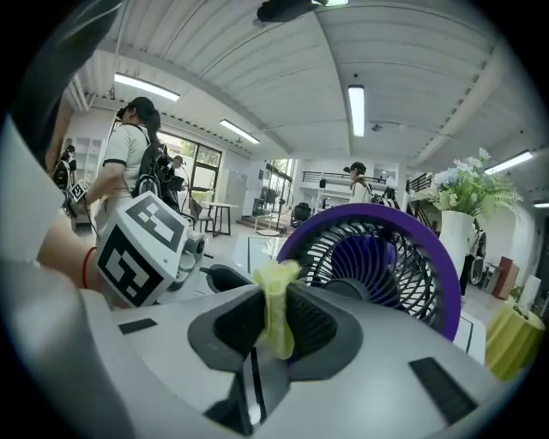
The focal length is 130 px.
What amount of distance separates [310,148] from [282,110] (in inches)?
70.35

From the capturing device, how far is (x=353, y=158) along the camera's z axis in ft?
10.419

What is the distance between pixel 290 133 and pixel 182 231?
3731 mm

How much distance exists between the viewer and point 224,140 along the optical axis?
151.28 inches

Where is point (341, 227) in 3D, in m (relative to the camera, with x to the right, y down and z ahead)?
(0.057, 0.006, 0.109)

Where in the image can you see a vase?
(455, 249)

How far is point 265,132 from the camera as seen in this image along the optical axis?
293.7 cm

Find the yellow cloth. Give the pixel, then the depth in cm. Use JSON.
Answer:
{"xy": [274, 313], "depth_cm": 8.9}

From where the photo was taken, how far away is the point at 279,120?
2532 millimetres

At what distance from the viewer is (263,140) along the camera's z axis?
353.6 centimetres

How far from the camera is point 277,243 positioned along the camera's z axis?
61.9 centimetres

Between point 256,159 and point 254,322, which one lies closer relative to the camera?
point 254,322

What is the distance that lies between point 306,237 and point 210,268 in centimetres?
12.5

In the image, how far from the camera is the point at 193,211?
7.732ft

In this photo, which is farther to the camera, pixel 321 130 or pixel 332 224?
pixel 321 130

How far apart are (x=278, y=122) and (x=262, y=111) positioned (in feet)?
1.533

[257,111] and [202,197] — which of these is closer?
[257,111]

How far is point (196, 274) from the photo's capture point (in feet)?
0.421

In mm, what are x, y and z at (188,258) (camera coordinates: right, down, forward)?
(-97, 41, 122)
